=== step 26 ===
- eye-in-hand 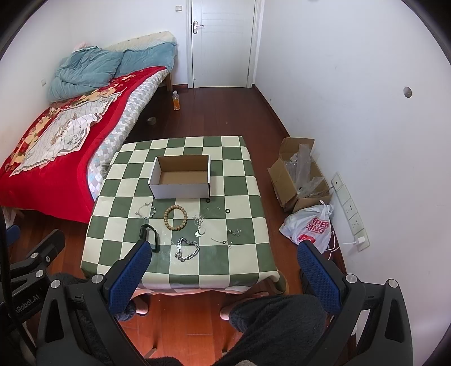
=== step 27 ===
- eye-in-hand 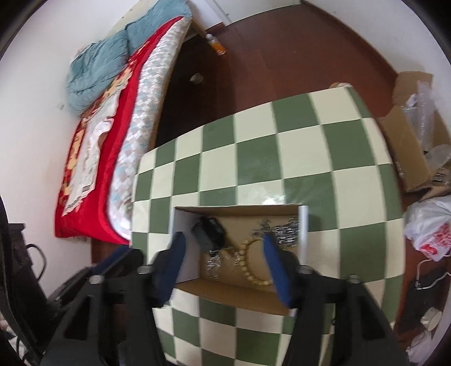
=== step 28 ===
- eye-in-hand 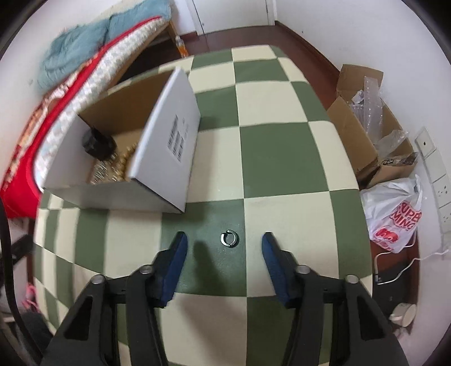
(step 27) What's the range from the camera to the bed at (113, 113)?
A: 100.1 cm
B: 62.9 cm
B
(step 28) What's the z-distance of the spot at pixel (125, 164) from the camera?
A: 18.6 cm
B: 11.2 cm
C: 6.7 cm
A
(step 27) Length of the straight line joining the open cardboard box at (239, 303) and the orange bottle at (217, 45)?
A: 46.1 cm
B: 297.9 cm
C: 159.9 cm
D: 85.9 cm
C
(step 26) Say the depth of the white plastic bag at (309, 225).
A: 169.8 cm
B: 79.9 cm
B
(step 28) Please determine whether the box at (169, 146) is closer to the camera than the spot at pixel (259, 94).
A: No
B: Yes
B
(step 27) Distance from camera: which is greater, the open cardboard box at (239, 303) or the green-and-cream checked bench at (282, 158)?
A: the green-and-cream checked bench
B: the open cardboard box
A
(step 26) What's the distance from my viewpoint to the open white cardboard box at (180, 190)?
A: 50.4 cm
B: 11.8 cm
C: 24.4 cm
A
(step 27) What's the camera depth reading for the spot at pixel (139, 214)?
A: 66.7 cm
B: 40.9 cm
B
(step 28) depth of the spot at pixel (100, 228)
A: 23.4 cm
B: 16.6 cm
B
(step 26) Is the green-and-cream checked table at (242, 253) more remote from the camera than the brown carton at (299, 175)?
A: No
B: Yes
A
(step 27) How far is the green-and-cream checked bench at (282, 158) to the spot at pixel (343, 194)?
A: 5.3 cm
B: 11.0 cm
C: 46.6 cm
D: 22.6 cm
B
